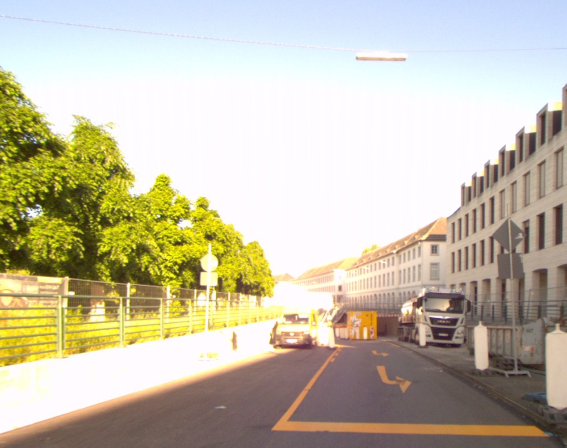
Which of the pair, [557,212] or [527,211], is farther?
[527,211]

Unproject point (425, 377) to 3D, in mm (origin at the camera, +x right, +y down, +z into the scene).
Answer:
(3926, 4152, 10317)

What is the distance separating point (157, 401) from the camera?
313 inches

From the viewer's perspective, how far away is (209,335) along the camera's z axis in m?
14.9

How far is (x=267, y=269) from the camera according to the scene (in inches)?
2194

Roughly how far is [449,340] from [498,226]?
780 inches

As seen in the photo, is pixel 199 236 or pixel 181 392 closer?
pixel 181 392

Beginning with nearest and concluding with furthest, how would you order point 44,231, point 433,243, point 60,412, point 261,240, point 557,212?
point 60,412 < point 44,231 < point 557,212 < point 261,240 < point 433,243

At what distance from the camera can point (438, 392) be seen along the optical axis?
814 cm

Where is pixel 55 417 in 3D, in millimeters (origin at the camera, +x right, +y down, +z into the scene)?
(-3800, 3214, 6522)

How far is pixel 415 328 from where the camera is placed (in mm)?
23913

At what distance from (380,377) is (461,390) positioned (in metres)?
2.72

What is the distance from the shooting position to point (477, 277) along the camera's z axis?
135ft

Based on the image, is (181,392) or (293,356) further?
(293,356)

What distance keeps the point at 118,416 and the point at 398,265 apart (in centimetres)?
7621

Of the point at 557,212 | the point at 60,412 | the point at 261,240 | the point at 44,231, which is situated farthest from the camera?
the point at 261,240

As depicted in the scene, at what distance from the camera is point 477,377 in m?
8.79

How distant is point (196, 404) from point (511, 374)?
23.1 feet

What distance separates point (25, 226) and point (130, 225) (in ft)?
17.7

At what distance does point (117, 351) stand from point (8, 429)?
15.2 feet

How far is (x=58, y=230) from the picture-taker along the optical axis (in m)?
15.8

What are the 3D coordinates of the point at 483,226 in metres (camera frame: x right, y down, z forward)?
(20.64, 0.33, 41.39)

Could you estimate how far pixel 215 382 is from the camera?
404 inches
